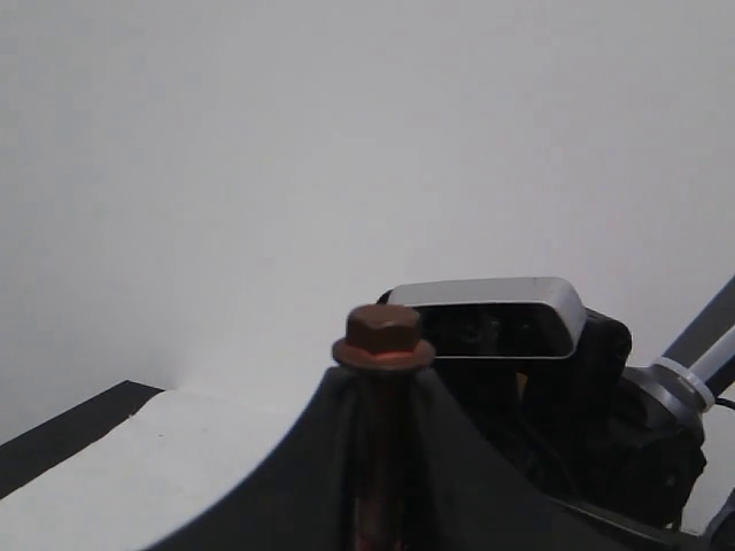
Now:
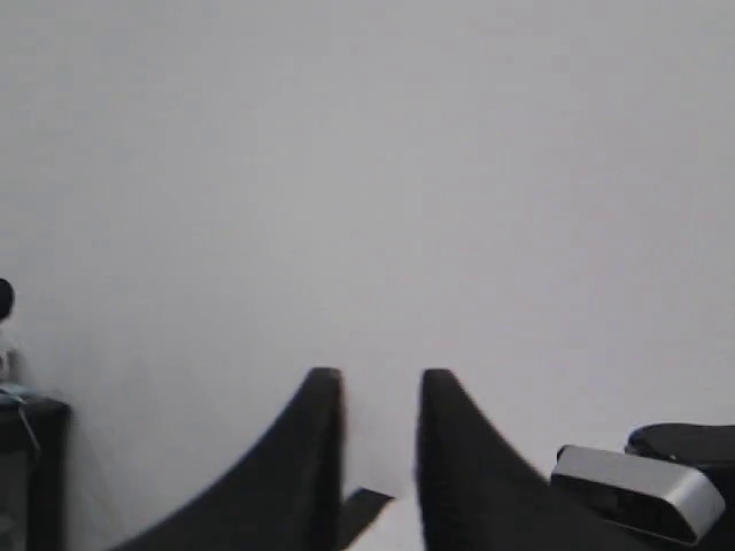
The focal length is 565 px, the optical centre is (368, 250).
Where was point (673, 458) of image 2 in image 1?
moved
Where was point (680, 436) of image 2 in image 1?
moved
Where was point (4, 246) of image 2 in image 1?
out of view
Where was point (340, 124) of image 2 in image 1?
out of view
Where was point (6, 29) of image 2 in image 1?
out of view
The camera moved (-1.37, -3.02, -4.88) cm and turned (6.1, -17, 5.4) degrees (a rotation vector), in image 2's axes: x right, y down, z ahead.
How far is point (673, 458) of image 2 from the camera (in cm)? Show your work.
In image 1: it moved, so can't triangulate
Depth ≈ 22.9 cm
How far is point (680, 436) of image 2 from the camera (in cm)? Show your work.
In image 1: it moved, so can't triangulate
Depth ≈ 24.7 cm
